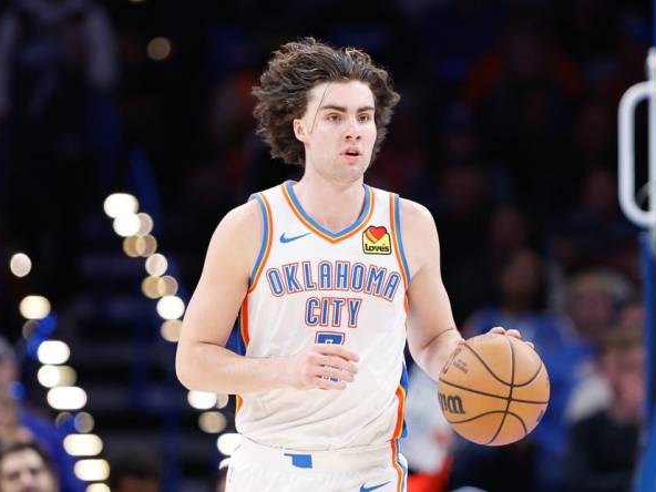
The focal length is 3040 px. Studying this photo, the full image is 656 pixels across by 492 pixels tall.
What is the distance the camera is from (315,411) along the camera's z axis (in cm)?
891

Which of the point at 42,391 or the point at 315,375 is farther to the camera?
the point at 42,391

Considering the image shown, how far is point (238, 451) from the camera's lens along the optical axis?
363 inches

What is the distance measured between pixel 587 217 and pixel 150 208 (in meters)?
3.38

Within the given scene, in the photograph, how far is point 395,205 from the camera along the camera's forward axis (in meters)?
9.33

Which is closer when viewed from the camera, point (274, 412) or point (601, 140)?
point (274, 412)

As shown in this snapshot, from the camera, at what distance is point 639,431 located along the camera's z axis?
1671 cm

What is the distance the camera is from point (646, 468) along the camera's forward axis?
34.0 ft

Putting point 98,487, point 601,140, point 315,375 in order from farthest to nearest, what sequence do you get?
point 601,140 > point 98,487 > point 315,375

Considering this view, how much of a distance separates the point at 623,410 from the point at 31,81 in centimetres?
798

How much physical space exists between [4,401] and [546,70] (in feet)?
28.2

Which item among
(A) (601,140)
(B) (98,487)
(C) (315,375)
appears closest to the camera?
(C) (315,375)

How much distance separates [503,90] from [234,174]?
2.15 metres

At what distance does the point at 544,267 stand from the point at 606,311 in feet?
5.19

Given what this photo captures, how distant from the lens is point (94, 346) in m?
22.8

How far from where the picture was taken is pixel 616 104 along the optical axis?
74.3ft

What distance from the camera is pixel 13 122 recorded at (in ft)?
76.6

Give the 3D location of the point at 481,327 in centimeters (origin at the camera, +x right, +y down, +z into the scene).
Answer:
(96, 51, 1891)

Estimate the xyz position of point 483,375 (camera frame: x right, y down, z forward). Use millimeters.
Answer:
(454, 377, 8856)

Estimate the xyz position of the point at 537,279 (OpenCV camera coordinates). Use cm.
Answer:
(134, 22, 1933)

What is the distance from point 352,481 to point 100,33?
14400 millimetres

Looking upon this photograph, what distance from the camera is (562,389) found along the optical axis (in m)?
18.9
